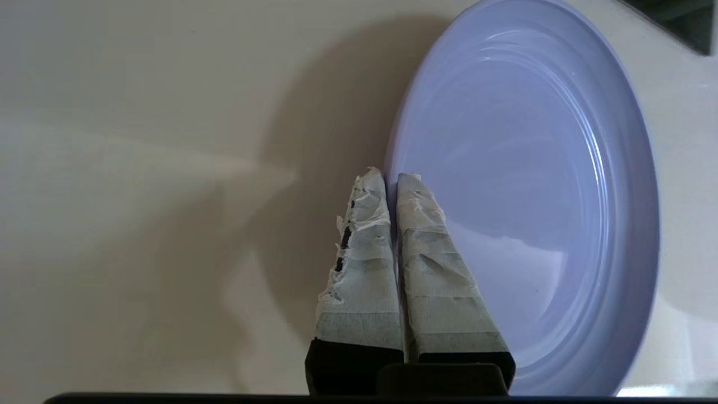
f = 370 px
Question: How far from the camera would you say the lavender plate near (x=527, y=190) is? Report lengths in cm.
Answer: Roughly 19.2 centimetres

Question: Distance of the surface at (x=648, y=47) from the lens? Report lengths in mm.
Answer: Roughly 269 millimetres

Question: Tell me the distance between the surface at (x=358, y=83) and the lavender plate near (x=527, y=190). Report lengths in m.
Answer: Roughly 0.105 metres

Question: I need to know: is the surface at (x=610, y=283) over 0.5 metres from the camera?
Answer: No

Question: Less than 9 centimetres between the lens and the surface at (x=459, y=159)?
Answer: No

